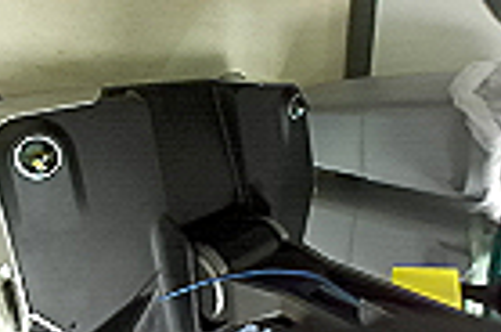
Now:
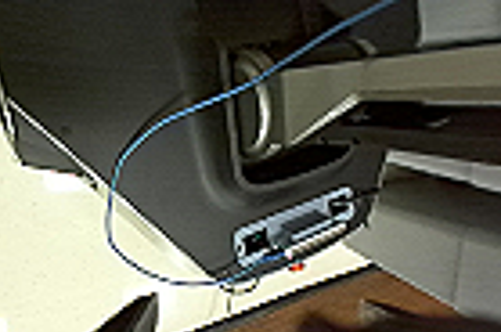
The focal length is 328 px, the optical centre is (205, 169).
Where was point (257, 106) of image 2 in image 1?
[215, 293]
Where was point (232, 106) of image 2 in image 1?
[196, 288]
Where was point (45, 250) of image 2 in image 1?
out of view
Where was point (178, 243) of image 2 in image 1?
out of view
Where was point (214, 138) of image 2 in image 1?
[181, 307]
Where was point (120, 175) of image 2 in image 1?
out of view
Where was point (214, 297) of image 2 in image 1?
out of view
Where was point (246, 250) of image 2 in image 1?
out of view
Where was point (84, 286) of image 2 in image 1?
out of view
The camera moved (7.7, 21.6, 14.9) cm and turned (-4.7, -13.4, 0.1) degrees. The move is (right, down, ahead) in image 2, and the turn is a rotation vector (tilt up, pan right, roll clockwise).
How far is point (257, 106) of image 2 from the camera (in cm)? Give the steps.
Match in image 1: (215, 293)
Lens distortion: small
With the camera's turn undone = (215, 293) rotated by (4.7, 13.4, -0.1) degrees = (293, 267)
Disparity in y = 267 - 106 = 161 px
Pixels from centre = 267 - 169 = 98 px
Depth = (focal length * move down - pixels from centre * move ahead) / disparity = (328 * 21.6 - 98 * 14.9) / 161 = (7084.8 - 1460.2) / 161 = 5624.6 / 161 = 34.9 cm
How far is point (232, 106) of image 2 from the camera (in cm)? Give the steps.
Match in image 1: (196, 288)
Lens distortion: small
With the camera's turn undone = (196, 288) rotated by (4.7, 13.4, -0.1) degrees = (273, 260)
Disparity in y = 260 - 106 = 154 px
Pixels from centre = 260 - 169 = 91 px
Depth = (focal length * move down - pixels from centre * move ahead) / disparity = (328 * 21.6 - 91 * 14.9) / 154 = (7084.8 - 1355.9) / 154 = 5728.9 / 154 = 37.2 cm
